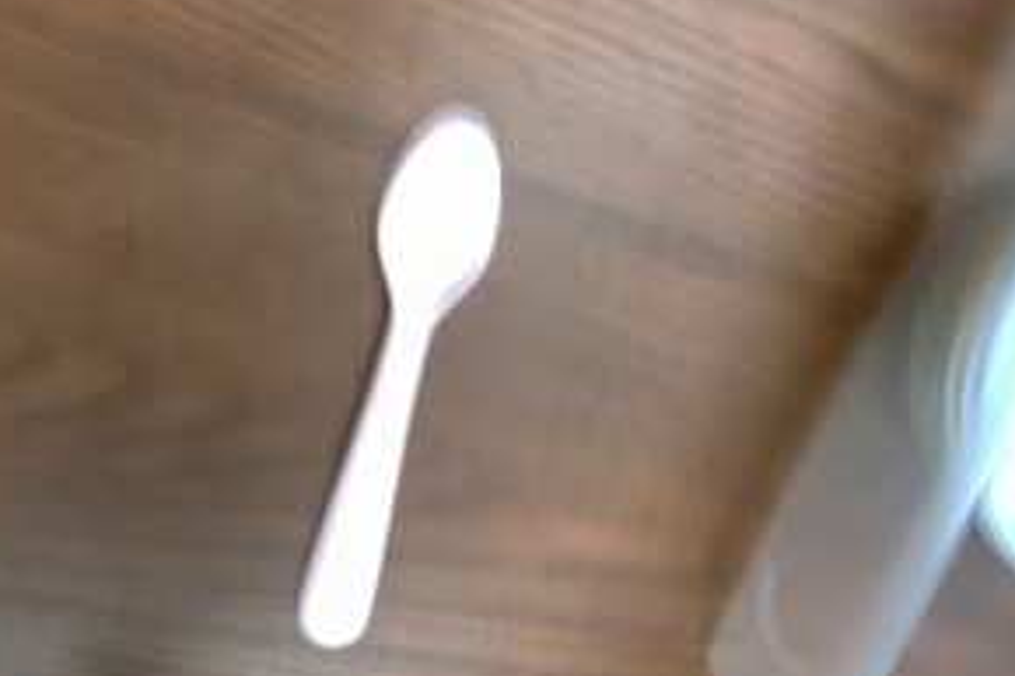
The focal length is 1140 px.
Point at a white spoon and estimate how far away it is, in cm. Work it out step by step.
Pixel: (446, 180)
Edge pixels: (332, 645), (466, 108)
Apparent size = √((466 - 332)² + (645 - 108)²) = 553 px
Real size ≈ 16.5 cm
Distance from the camera = focal length · real size / apparent size = 1140 · 16.5 / 553 = 34.0 cm
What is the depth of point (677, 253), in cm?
33.0
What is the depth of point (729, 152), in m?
0.325
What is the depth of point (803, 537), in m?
0.345
